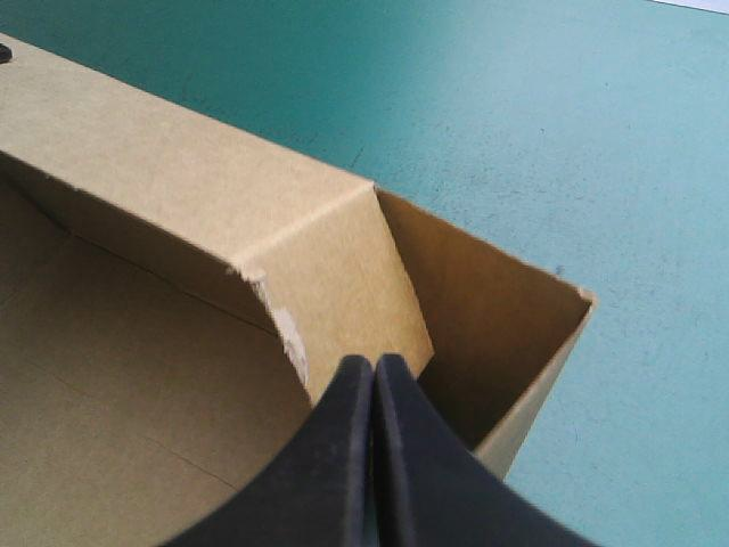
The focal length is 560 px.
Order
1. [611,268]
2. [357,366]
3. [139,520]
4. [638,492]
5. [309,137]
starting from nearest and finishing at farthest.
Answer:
[357,366]
[139,520]
[638,492]
[611,268]
[309,137]

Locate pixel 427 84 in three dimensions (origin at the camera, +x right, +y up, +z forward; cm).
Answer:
(6.2, 15.7, 54.5)

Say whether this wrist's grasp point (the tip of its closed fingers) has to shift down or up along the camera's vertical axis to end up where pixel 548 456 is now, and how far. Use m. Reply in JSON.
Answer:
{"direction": "down", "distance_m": 0.102}

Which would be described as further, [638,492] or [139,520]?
[638,492]

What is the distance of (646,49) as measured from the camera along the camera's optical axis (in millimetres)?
562

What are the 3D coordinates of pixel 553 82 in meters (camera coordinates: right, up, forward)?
(0.181, 0.157, 0.541)

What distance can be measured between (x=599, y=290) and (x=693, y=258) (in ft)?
0.265

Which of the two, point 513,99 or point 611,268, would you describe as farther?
point 513,99

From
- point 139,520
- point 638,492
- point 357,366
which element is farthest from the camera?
point 638,492

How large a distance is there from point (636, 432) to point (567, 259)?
13.2cm

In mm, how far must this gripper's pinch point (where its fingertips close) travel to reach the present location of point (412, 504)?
55

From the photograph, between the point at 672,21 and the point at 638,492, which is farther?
the point at 672,21

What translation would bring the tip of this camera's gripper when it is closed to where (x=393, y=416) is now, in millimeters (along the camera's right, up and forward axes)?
(4, 5, -31)

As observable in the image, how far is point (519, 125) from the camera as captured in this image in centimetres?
51.3

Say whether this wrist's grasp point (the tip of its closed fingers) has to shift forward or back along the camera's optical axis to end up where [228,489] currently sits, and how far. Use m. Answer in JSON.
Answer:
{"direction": "forward", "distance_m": 0.177}

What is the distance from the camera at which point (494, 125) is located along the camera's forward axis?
0.514m

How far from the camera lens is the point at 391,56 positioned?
1.862 ft

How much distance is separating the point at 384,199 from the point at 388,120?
31.7 cm

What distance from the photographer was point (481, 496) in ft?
0.230

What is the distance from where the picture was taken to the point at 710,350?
0.397 metres

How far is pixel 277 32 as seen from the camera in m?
0.591

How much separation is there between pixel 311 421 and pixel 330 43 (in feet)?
1.783

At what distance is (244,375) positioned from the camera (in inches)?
13.04

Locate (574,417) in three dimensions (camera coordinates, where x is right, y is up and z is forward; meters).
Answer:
(0.140, -0.113, 0.376)

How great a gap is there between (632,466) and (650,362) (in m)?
0.074

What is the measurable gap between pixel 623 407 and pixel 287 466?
14.21 inches

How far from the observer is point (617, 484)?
13.92 inches
